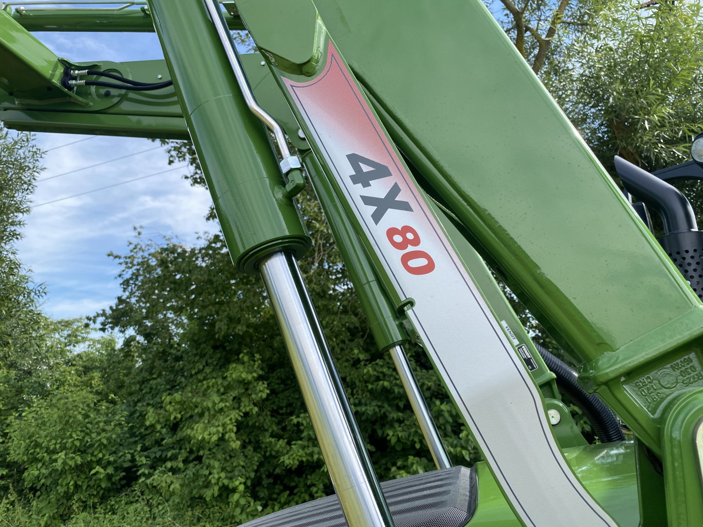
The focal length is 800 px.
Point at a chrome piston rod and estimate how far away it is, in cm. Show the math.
Pixel: (420, 407)
Edge pixels: (394, 346), (445, 468)
Apparent size = sqrt((445 - 394)^2 + (468 - 346)^2) = 132 px
True size: about 42.0 cm
Distance from the camera = focal length * true size / apparent size = 800 * 42.0 / 132 = 254.5 cm
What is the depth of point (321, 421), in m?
1.66
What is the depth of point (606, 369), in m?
1.58
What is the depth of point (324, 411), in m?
1.67
